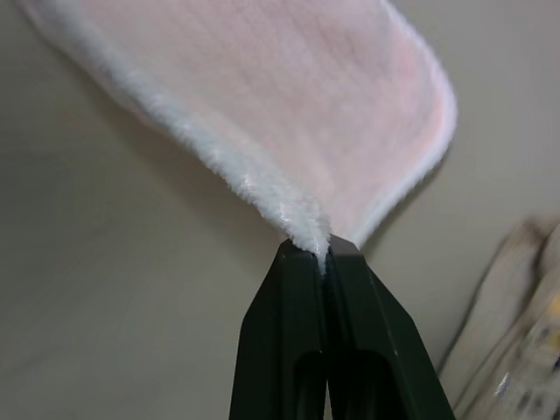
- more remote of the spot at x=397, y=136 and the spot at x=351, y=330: spot at x=397, y=136
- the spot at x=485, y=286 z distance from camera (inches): 7.9
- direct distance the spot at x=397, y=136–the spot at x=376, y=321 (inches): 5.8
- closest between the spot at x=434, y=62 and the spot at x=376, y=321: spot at x=376, y=321
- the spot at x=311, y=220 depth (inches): 3.4
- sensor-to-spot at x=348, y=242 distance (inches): 3.3
